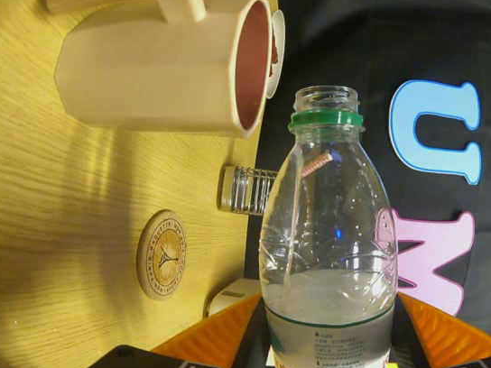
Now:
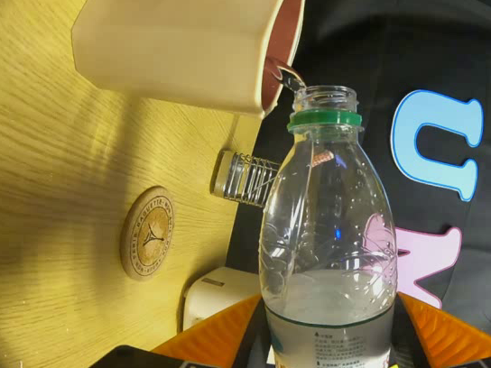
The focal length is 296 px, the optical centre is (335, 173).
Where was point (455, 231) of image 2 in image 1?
[466, 215]
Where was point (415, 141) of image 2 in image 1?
[414, 131]
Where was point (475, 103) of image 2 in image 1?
[468, 86]
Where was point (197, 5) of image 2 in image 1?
[162, 41]
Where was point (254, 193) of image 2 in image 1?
[260, 204]
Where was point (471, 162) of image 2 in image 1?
[473, 145]
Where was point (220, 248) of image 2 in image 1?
[236, 261]
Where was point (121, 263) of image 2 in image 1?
[140, 287]
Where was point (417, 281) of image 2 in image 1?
[435, 270]
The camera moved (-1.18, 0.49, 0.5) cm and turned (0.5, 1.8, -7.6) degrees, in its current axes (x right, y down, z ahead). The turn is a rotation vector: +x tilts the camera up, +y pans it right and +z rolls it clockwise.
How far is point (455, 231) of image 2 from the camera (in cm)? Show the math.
Match in image 1: (466, 215)
Lens distortion: too large to triangulate
Estimated depth ≈ 77.7 cm
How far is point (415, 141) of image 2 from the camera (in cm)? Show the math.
Match in image 1: (414, 131)
Lens distortion: too large to triangulate
Estimated depth ≈ 77.4 cm
